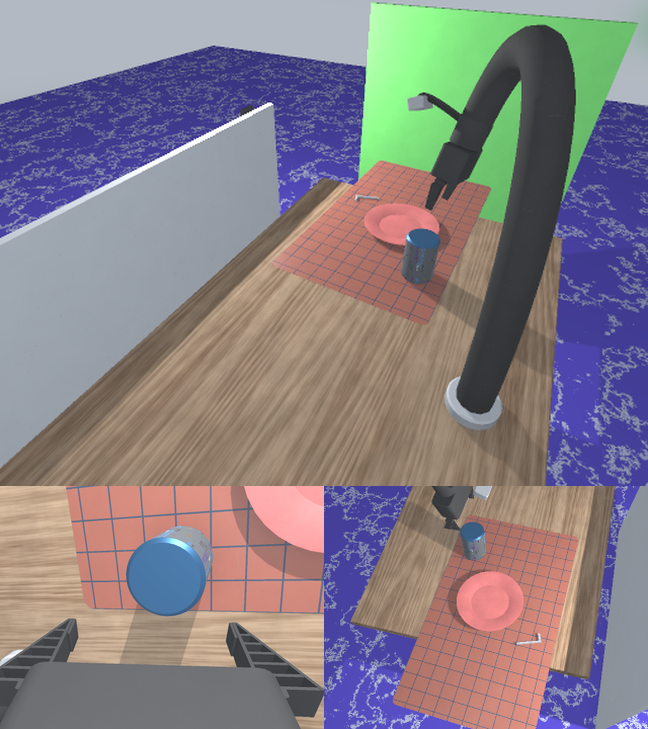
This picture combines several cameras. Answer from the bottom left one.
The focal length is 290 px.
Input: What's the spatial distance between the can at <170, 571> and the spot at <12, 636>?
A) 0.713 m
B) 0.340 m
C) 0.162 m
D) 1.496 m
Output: B) 0.340 m
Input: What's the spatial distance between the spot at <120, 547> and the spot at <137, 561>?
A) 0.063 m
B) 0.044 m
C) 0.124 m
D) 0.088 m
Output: C) 0.124 m
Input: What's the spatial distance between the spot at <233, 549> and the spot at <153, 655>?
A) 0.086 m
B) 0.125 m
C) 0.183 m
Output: C) 0.183 m
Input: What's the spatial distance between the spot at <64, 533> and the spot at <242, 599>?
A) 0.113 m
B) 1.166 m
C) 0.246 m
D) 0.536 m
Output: C) 0.246 m
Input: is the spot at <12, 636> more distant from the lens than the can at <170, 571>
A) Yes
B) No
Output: A) Yes
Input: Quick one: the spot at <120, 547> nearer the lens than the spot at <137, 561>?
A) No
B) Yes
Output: A) No
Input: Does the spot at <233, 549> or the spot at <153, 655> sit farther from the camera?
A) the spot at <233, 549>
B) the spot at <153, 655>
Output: B) the spot at <153, 655>
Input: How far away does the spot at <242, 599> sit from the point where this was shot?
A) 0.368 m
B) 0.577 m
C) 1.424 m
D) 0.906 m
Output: A) 0.368 m
